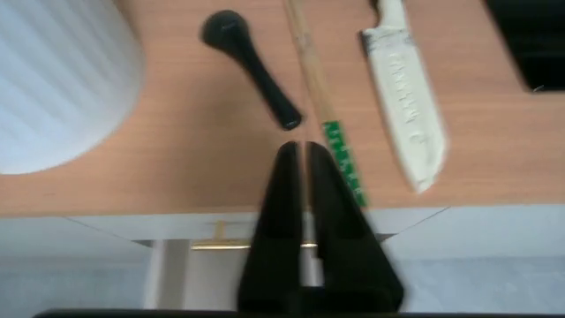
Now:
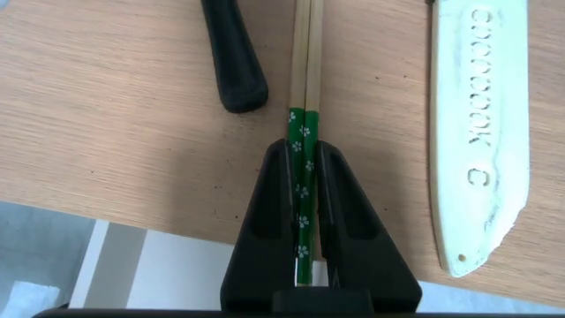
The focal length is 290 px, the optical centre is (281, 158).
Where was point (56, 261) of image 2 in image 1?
out of view
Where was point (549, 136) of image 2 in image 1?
[463, 115]
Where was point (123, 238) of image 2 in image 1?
[175, 293]
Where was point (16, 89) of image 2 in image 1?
[147, 154]
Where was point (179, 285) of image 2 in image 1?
out of view
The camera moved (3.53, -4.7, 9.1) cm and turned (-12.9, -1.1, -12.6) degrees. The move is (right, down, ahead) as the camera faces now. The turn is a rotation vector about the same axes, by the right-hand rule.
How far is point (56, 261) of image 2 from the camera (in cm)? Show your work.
In image 1: out of view, so can't triangulate
Estimated depth ≈ 87.8 cm
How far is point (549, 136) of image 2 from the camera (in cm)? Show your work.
In image 1: (463, 115)
Lens distortion: small
Without the rotation = (463, 115) rotated by (12.9, 1.1, 12.6) degrees = (492, 89)
Parallax in x = 492 − 549 = -57 px
Pixels from centre = 492 − 281 = 211 px
Depth = (focal length × move right − pixels from centre × move ahead) ÷ parallax = (290 × 3.53 − 211 × 9.1) ÷ (-57) = (1023.7 − 1920.1) ÷ (-57) = -896.4 ÷ (-57) = 15.7 cm
